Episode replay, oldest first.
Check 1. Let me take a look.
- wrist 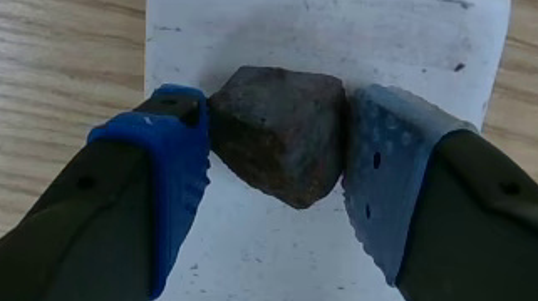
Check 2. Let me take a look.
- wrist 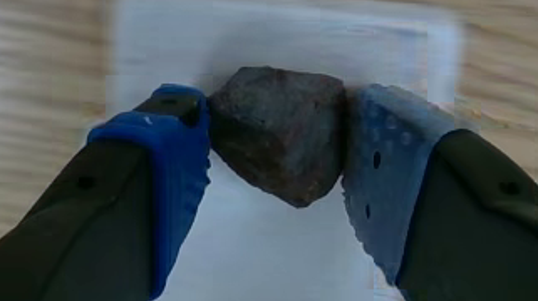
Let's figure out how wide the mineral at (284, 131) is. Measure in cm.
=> 2.8 centimetres
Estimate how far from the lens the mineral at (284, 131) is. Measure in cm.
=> 12.9 centimetres
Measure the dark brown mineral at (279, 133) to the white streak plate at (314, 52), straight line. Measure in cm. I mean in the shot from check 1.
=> 1.8 centimetres
